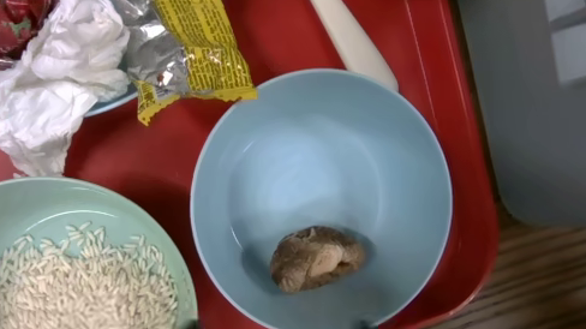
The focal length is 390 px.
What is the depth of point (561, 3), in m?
0.177
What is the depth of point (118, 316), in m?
0.189
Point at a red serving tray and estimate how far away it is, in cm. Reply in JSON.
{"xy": [294, 33], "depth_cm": 21.4}
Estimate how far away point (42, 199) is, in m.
0.177
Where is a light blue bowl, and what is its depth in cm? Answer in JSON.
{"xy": [317, 153], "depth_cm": 21.7}
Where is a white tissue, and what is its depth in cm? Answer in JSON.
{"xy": [54, 93], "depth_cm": 16.5}
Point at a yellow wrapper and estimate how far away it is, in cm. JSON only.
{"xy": [192, 51], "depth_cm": 15.5}
